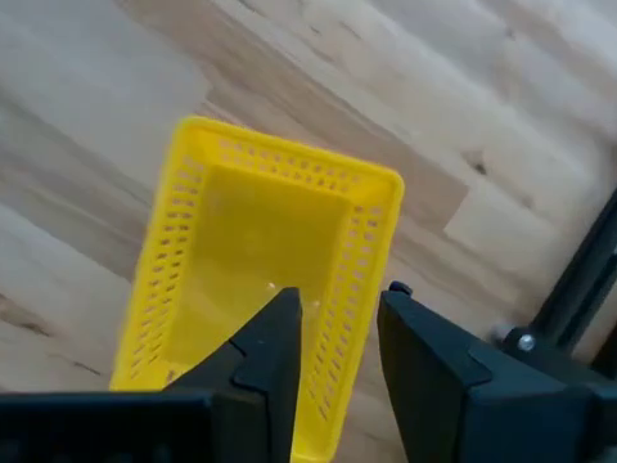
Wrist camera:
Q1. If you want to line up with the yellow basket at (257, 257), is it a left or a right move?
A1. left

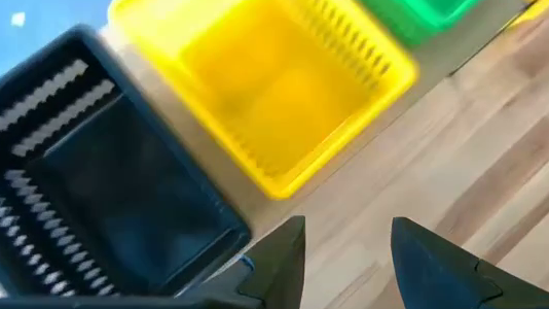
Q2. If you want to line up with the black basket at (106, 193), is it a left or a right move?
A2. left

